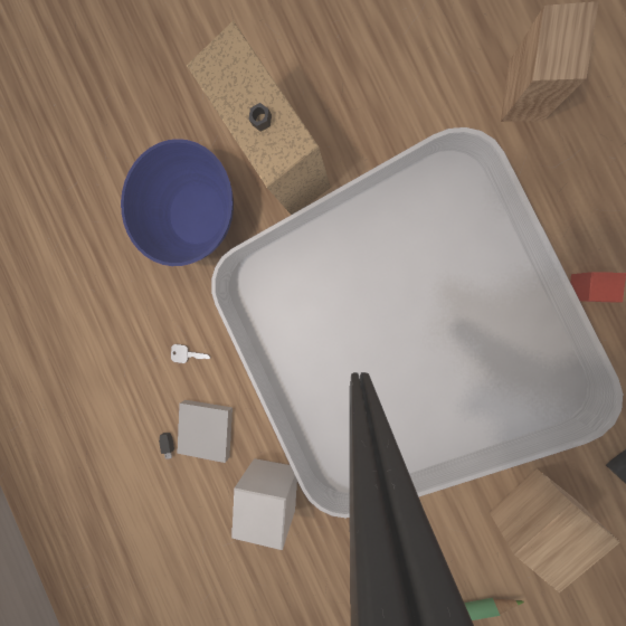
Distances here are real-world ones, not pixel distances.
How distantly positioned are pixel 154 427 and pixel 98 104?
0.347 metres

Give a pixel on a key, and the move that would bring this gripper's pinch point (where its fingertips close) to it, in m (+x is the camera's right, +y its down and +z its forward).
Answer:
(185,353), offset (-0.150, 0.015, 0.173)

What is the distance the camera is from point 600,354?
0.196m

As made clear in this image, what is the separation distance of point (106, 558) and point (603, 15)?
0.697 m

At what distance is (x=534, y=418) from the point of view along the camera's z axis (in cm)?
23.0

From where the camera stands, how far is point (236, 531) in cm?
23.8

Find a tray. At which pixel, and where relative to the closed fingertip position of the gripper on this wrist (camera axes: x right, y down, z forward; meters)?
(419, 319), offset (0.075, -0.022, 0.130)

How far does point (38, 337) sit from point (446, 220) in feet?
1.488

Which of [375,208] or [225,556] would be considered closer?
[375,208]

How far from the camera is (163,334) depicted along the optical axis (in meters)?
0.292

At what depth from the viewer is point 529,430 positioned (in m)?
0.232

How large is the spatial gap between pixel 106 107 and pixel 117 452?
371 millimetres

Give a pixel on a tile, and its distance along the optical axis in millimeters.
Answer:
(205,430), 279 millimeters

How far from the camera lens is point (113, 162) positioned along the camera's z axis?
0.290 metres

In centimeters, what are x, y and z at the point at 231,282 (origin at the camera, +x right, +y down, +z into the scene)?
(-8.0, -3.0, 27.1)

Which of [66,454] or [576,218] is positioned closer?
[576,218]

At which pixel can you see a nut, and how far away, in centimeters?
[257,112], 18.4 centimeters

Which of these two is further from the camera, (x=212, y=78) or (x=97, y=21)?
(x=97, y=21)

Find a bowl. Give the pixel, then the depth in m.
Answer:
[177,202], 0.276 m

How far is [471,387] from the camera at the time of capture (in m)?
0.238

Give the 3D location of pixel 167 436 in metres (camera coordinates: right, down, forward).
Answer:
(-0.154, 0.130, 0.291)

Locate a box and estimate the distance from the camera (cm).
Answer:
(273,145), 18.7 cm

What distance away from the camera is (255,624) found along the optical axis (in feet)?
0.959
